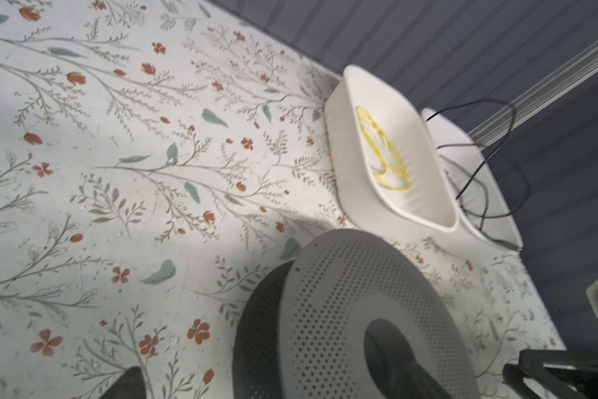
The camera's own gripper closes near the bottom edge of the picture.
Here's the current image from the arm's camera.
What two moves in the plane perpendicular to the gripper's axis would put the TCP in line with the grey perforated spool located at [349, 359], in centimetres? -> right: 5.3 centimetres; down: 9.4 centimetres
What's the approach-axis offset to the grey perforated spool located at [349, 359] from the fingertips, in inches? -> 3.3 inches
